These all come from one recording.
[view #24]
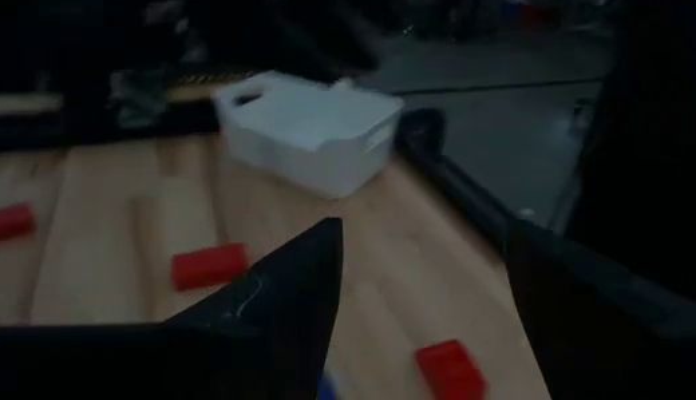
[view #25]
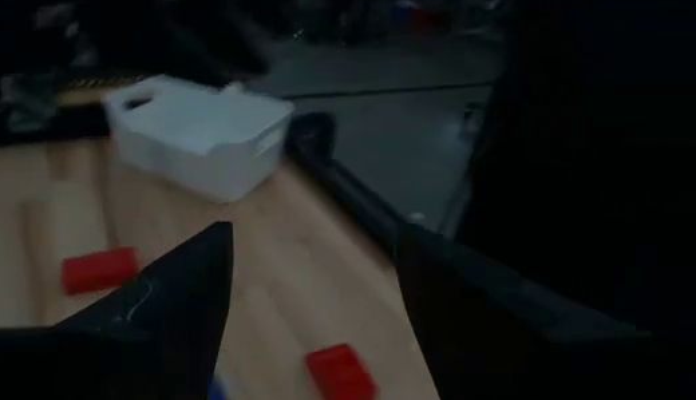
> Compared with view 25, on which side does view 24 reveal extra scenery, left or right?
left
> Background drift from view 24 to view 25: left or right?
left
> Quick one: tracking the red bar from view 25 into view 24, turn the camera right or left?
right
